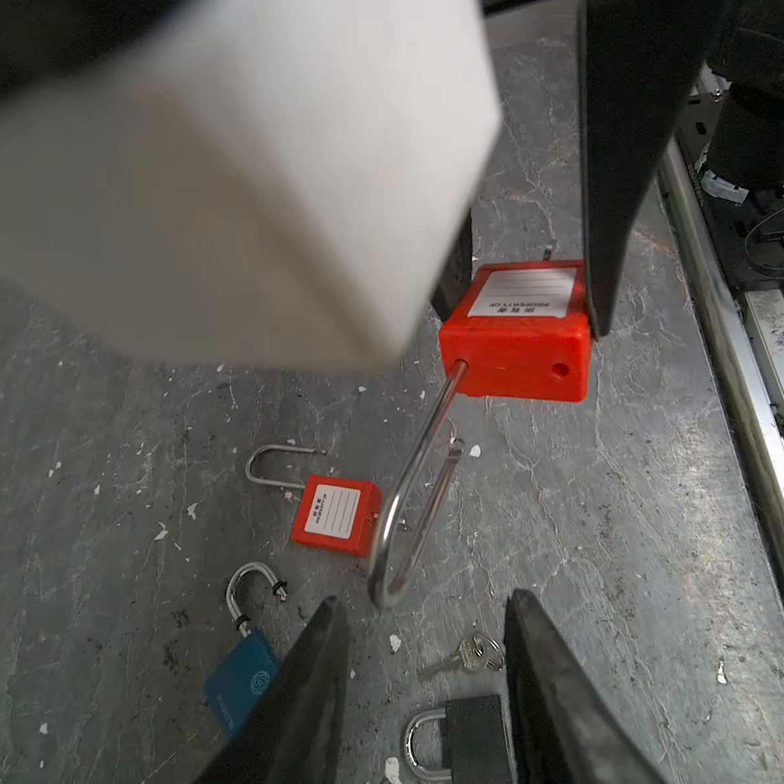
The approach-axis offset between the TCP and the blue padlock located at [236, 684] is 0.081 m.
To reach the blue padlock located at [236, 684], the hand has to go left.
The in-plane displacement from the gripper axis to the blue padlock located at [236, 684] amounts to 0.100 m to the left and 0.160 m down.
